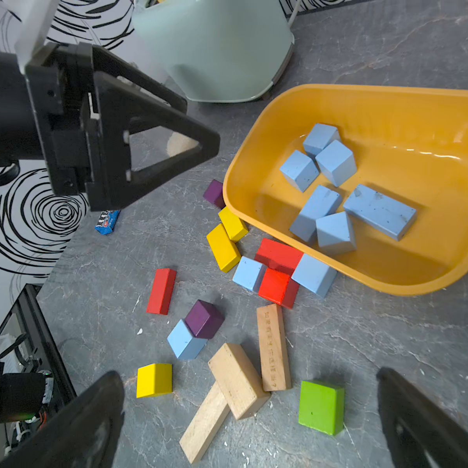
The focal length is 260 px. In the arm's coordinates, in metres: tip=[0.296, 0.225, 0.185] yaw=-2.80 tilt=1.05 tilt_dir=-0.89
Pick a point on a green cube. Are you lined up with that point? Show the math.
Green cube: at (323, 398)
Going straight down, the gripper lands at: (349, 384)
Offset right in the picture ≈ -0.015 m
Offset up in the picture ≈ -0.010 m
Picture right, in the arm's axes = (cos(yaw), sin(yaw)) = (cos(-2.80), sin(-2.80)) = (-0.942, -0.335)
Picture up, in the arm's axes = (-sin(yaw), cos(yaw)) = (0.335, -0.942)
Move = offset right * picture right + offset up * picture up = -0.015 * (-0.942, -0.335) + (-0.010) * (0.335, -0.942) = (0.011, 0.014) m
Goal = tip + move = (0.296, 0.225) + (0.011, 0.014) = (0.307, 0.239) m
Length of the move = sqrt(0.011^2 + 0.014^2) = 0.018 m
Lined up (within 0.02 m)? 0.018 < 0.02, so yes
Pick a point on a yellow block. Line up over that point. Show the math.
Yellow block: at (154, 376)
Going straight down, the gripper lands at: (349, 384)
Offset right in the picture ≈ -0.213 m
Offset up in the picture ≈ 0.005 m
Picture right, in the arm's axes = (cos(yaw), sin(yaw)) = (cos(-2.80), sin(-2.80)) = (-0.942, -0.335)
Picture up, in the arm's axes = (-sin(yaw), cos(yaw)) = (0.335, -0.942)
Move = offset right * picture right + offset up * picture up = -0.213 * (-0.942, -0.335) + 0.005 * (0.335, -0.942) = (0.202, 0.067) m
Goal = tip + move = (0.296, 0.225) + (0.202, 0.067) = (0.498, 0.292) m
Length of the move = sqrt(0.202^2 + 0.067^2) = 0.213 m
Lined up before moving (within 0.02 m)? 0.213 >= 0.02, so no
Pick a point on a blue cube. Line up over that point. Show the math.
Blue cube: at (372, 207)
Going straight down, the gripper lands at: (349, 384)
Offset right in the picture ≈ 0.051 m
Offset up in the picture ≈ 0.142 m
Picture right, in the arm's axes = (cos(yaw), sin(yaw)) = (cos(-2.80), sin(-2.80)) = (-0.942, -0.335)
Picture up, in the arm's axes = (-sin(yaw), cos(yaw)) = (0.335, -0.942)
Move = offset right * picture right + offset up * picture up = 0.051 * (-0.942, -0.335) + 0.142 * (0.335, -0.942) = (0.000, -0.151) m
Goal = tip + move = (0.296, 0.225) + (0.000, -0.151) = (0.296, 0.074) m
Length of the move = sqrt(0.000^2 + (-0.151)^2) = 0.151 m
Lined up before moving (within 0.02 m)? 0.151 >= 0.02, so no
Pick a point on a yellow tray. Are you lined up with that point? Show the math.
Yellow tray: at (440, 145)
Going straight down, the gripper lands at: (349, 384)
Offset right in the picture ≈ 0.119 m
Offset up in the picture ≈ 0.189 m
Picture right, in the arm's axes = (cos(yaw), sin(yaw)) = (cos(-2.80), sin(-2.80)) = (-0.942, -0.335)
Picture up, in the arm's axes = (-sin(yaw), cos(yaw)) = (0.335, -0.942)
Move = offset right * picture right + offset up * picture up = 0.119 * (-0.942, -0.335) + 0.189 * (0.335, -0.942) = (-0.049, -0.218) m
Goal = tip + move = (0.296, 0.225) + (-0.049, -0.218) = (0.247, 0.007) m
Length of the move = sqrt((-0.049)^2 + (-0.218)^2) = 0.223 m
Lined up (within 0.02 m)? 0.223 >= 0.02, so no
